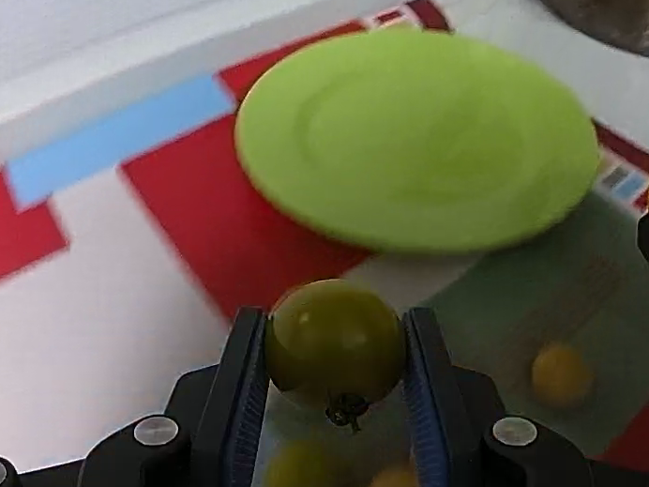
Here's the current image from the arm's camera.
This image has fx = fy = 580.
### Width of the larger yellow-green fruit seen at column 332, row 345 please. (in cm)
2.8cm

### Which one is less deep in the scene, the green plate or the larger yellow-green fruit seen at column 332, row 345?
the larger yellow-green fruit

